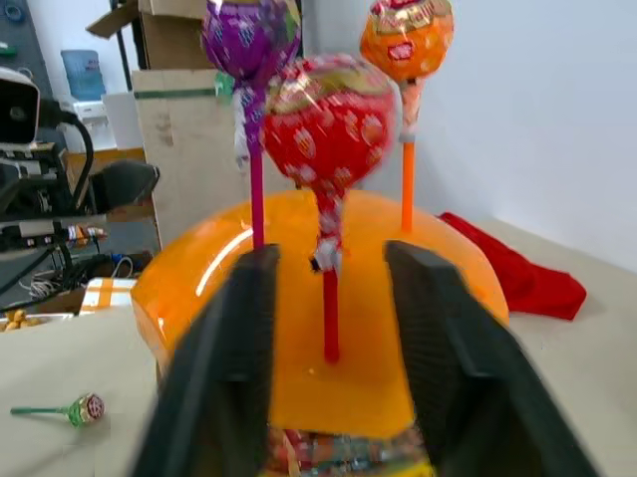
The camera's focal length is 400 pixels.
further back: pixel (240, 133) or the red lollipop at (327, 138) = pixel (240, 133)
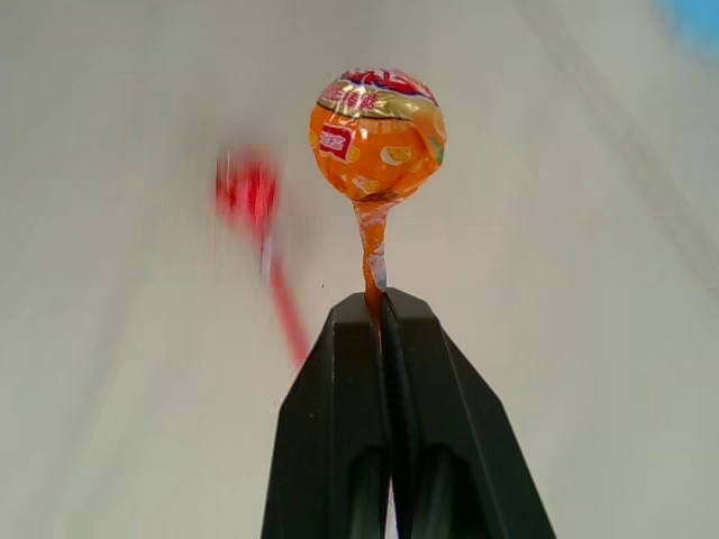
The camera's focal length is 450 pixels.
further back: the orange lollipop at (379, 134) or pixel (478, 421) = the orange lollipop at (379, 134)
